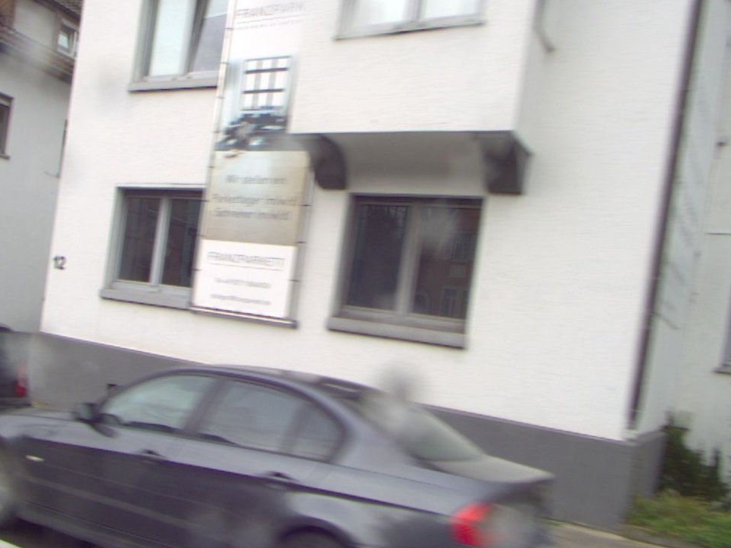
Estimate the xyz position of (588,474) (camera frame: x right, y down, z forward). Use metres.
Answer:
(2.25, 1.98, 7.87)

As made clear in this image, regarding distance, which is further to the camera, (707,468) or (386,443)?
(707,468)

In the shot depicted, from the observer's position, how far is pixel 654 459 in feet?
29.8

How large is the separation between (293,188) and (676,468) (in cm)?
620

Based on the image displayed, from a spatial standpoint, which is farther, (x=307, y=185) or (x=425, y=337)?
(x=307, y=185)

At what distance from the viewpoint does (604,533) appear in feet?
25.1

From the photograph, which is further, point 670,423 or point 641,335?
point 670,423

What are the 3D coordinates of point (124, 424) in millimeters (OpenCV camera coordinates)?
(-1676, 996, 4958)

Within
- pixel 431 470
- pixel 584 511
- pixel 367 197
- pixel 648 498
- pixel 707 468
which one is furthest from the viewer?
pixel 707 468

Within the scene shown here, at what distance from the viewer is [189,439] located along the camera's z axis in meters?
4.33

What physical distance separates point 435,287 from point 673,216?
552 cm

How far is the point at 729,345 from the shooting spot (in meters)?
12.2

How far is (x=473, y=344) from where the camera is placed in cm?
866

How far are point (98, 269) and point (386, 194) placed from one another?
4.90m

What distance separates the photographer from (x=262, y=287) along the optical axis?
986 cm

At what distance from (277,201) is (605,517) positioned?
5326mm

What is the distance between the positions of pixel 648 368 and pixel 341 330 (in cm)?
343

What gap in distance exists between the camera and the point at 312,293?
9.66 m

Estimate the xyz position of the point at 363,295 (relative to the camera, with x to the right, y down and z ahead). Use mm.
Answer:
(-80, 375, 13273)

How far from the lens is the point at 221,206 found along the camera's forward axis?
1035 cm

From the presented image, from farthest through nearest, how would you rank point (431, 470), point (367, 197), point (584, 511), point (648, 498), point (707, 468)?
point (707, 468) > point (367, 197) > point (648, 498) > point (584, 511) > point (431, 470)

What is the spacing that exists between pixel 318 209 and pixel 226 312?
1887mm

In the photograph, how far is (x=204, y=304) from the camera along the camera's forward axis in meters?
10.3
